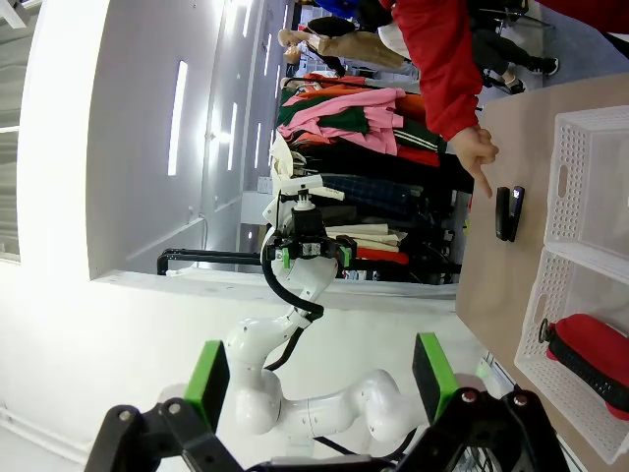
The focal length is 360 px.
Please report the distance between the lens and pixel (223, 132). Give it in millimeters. 3853 mm
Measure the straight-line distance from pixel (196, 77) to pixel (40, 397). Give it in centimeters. 284.6 cm
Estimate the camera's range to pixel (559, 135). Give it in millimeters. 449 mm
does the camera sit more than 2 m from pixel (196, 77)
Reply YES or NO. YES
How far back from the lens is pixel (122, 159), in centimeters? 190.5 cm
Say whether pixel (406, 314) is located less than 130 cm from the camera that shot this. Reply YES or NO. NO
